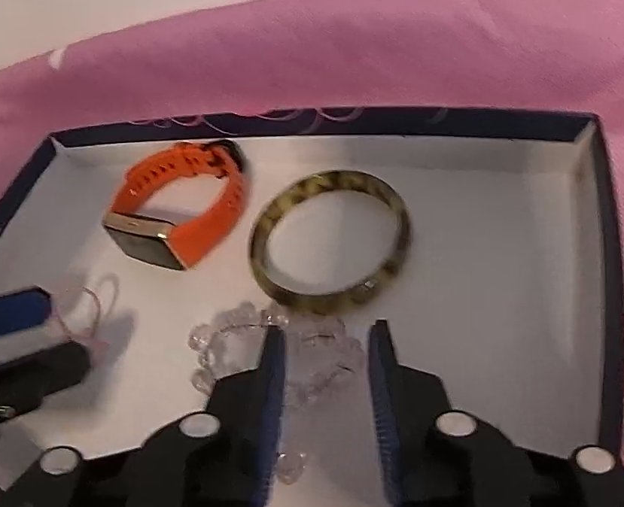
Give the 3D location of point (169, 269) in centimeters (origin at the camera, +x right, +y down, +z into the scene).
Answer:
(-6.2, 0.7, 19.3)

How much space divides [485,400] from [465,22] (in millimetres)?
168

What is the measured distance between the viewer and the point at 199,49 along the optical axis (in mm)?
263

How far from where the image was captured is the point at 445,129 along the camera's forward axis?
16.4cm

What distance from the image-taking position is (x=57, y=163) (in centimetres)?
26.1

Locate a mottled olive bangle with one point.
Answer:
[330,247]

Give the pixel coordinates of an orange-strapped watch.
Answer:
(179, 217)

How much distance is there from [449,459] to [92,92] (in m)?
0.363

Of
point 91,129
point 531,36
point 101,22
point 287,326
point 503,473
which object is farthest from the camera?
point 101,22

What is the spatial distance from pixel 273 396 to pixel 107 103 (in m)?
0.317

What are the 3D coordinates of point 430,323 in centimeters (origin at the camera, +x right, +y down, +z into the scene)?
(3.9, 2.3, 14.6)

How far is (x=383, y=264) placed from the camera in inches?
6.06

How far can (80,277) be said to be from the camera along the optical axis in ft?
0.686

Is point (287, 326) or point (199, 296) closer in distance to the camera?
point (287, 326)

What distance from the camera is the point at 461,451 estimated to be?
72mm

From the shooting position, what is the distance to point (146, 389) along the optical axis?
0.537 ft

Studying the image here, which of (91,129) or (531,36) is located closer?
(531,36)

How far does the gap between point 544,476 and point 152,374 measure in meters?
0.142

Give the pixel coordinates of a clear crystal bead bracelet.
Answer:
(232, 345)

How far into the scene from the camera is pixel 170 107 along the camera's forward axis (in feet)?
1.000
